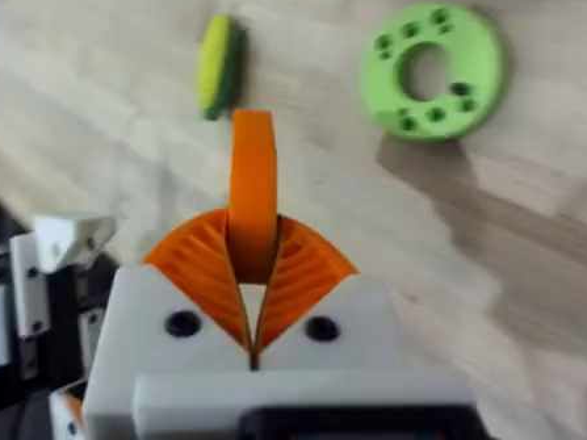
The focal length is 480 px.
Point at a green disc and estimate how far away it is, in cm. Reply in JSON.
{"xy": [443, 25], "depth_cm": 29.7}
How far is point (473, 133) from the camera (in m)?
0.31
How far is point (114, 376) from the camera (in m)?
0.12
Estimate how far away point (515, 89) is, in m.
0.29
